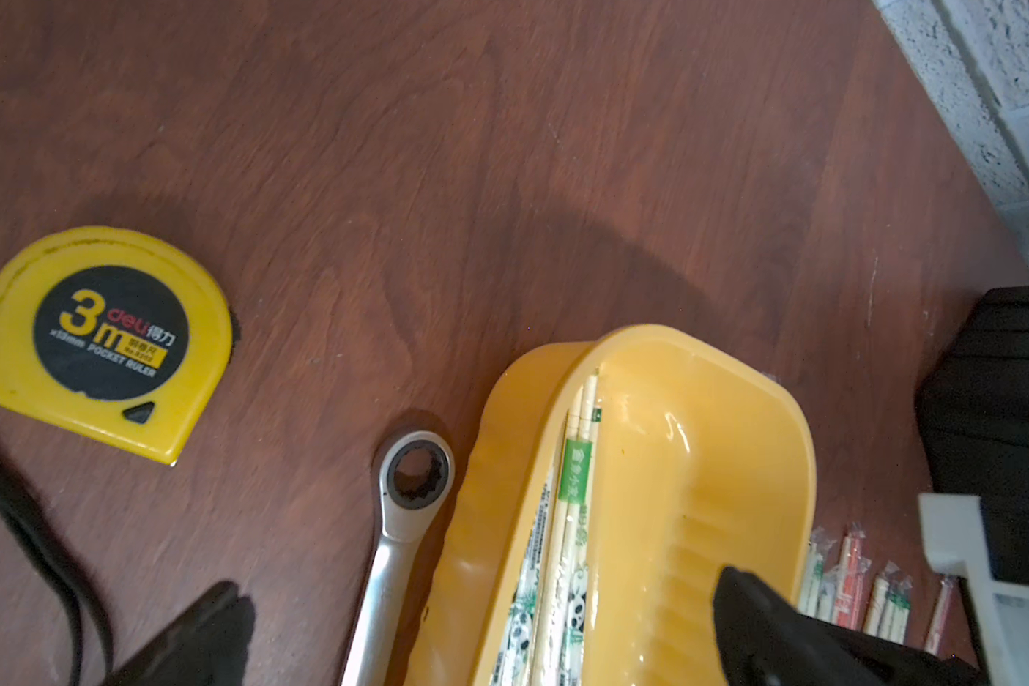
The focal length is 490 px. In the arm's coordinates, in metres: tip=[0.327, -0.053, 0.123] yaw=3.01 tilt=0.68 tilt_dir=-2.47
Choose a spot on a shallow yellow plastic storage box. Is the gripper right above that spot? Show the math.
Shallow yellow plastic storage box: at (707, 471)
Spot straight below the gripper: (352, 445)
Gap right in the picture ≈ 0.181 m
Gap up in the picture ≈ -0.033 m
Picture right, in the arm's axes = (cos(yaw), sin(yaw)) = (cos(3.01), sin(3.01)) = (-0.991, 0.131)
Picture up, in the arm's axes = (-sin(yaw), cos(yaw)) = (-0.131, -0.991)
Move = gap right × picture right + gap up × picture up = 0.181 × (-0.991, 0.131) + (-0.033) × (-0.131, -0.991) = (-0.175, 0.056) m
Target = tip + move = (0.327, -0.053) + (-0.175, 0.056) = (0.152, 0.003) m
Length of the move = √((-0.175)² + 0.056²) = 0.184 m
Lined up (within 0.02 m)? 0.184 ≥ 0.02, so no
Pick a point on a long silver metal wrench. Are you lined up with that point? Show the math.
Long silver metal wrench: at (414, 474)
Spot straight below the gripper: (352, 445)
Gap right in the picture ≈ 0.025 m
Gap up in the picture ≈ -0.014 m
Picture right, in the arm's axes = (cos(yaw), sin(yaw)) = (cos(3.01), sin(3.01)) = (-0.991, 0.131)
Picture up, in the arm's axes = (-sin(yaw), cos(yaw)) = (-0.131, -0.991)
Move = gap right × picture right + gap up × picture up = 0.025 × (-0.991, 0.131) + (-0.014) × (-0.131, -0.991) = (-0.023, 0.017) m
Target = tip + move = (0.327, -0.053) + (-0.023, 0.017) = (0.304, -0.036) m
Length of the move = √((-0.023)² + 0.017²) = 0.029 m
Lined up (within 0.02 m)? 0.029 ≥ 0.02, so no
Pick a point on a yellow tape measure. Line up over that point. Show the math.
Yellow tape measure: at (101, 334)
Spot straight below the gripper: (352, 445)
Gap right in the picture ≈ -0.072 m
Gap up in the picture ≈ 0.044 m
Picture right, in the arm's axes = (cos(yaw), sin(yaw)) = (cos(3.01), sin(3.01)) = (-0.991, 0.131)
Picture up, in the arm's axes = (-sin(yaw), cos(yaw)) = (-0.131, -0.991)
Move = gap right × picture right + gap up × picture up = -0.072 × (-0.991, 0.131) + 0.044 × (-0.131, -0.991) = (0.066, -0.053) m
Target = tip + move = (0.327, -0.053) + (0.066, -0.053) = (0.393, -0.106) m
Length of the move = √(0.066² + (-0.053)²) = 0.085 m
Already lined up (within 0.02 m)? 0.085 ≥ 0.02, so no
